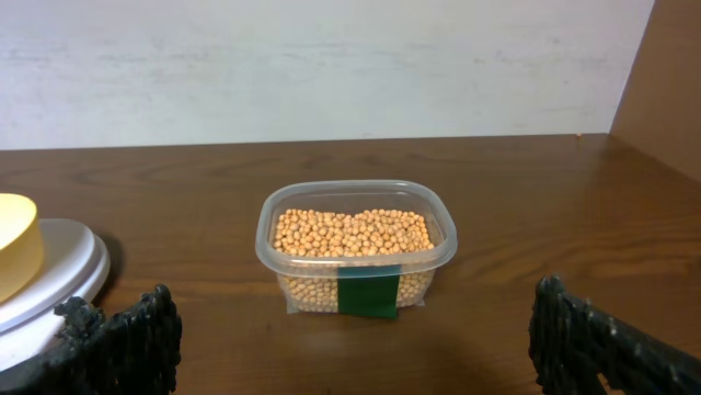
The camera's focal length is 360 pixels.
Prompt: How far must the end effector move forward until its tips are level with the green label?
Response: 14.8 centimeters forward.

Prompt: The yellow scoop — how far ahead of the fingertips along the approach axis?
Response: Around 14.7 centimeters forward.

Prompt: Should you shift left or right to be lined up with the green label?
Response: Going by the photo, right.

